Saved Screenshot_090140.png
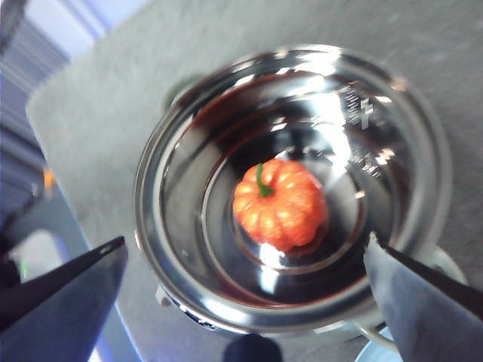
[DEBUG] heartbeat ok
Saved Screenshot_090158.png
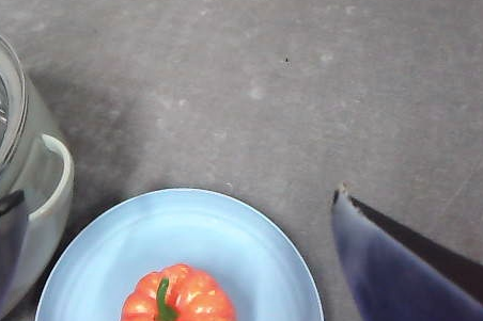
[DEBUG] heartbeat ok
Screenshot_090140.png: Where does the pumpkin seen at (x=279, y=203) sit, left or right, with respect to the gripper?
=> right
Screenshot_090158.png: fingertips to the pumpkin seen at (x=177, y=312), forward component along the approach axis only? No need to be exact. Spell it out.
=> twelve centimetres
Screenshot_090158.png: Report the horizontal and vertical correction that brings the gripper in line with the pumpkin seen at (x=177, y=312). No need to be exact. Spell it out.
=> zero centimetres to the left, sixteen centimetres down
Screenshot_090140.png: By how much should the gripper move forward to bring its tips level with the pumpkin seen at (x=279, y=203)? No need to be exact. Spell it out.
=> thirteen centimetres
